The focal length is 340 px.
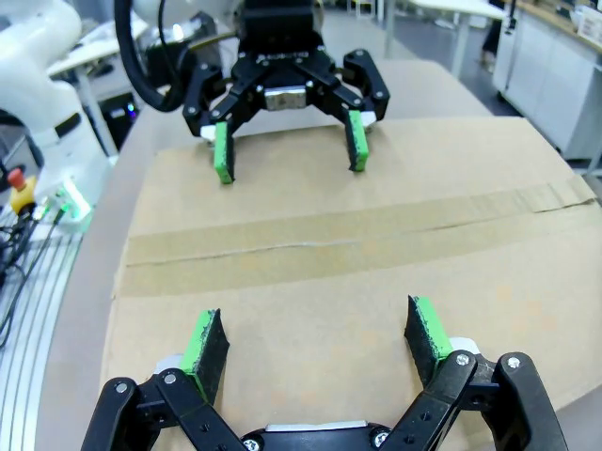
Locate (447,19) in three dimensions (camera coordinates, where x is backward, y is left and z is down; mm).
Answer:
(-3726, -1971, -2895)

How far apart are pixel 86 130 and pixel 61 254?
23.1 cm

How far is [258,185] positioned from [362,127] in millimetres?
82

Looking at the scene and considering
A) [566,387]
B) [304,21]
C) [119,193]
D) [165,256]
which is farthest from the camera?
[119,193]

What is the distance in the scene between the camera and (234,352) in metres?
0.14

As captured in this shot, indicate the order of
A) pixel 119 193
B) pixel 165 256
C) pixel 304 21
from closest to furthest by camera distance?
1. pixel 165 256
2. pixel 304 21
3. pixel 119 193

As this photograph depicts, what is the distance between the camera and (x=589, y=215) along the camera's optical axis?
0.18 meters

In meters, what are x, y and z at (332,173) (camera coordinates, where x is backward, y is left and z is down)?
(-0.235, -0.021, -0.041)

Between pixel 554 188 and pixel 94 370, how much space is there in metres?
0.40

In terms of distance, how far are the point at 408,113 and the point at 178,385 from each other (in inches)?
19.72

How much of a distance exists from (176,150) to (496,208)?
0.24 meters

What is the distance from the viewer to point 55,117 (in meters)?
0.44

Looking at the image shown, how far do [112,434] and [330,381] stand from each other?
0.09 meters

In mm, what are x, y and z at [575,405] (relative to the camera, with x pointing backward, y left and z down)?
(-186, -220, 139)

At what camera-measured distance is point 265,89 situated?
0.787 feet

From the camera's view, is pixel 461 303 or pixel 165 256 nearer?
pixel 461 303

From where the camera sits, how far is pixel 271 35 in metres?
0.23

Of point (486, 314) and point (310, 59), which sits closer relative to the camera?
point (486, 314)

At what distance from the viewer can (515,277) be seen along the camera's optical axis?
15.5cm

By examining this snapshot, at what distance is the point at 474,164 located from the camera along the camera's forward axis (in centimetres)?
22.0

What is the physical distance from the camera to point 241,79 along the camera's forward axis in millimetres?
233

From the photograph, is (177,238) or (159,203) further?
(159,203)

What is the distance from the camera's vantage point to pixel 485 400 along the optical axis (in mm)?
86
